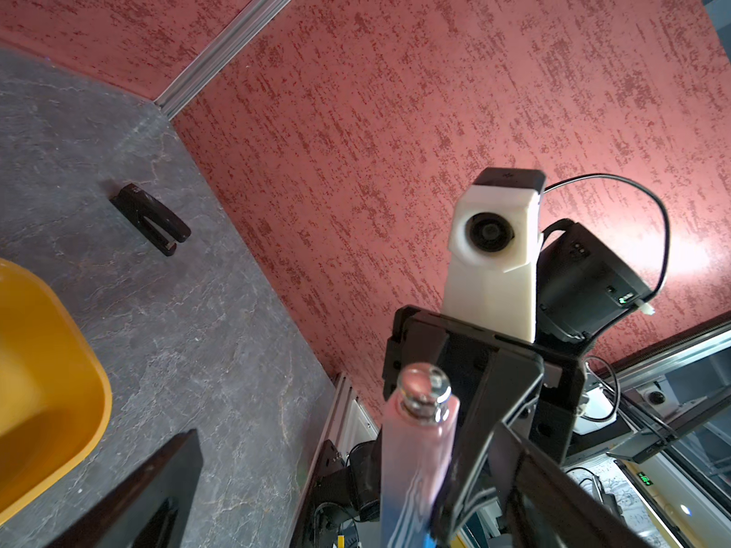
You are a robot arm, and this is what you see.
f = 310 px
- the glossy yellow plastic box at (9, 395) z distance from camera: 25.0 centimetres
- sideways move to the glossy yellow plastic box: 27.2 centimetres to the left
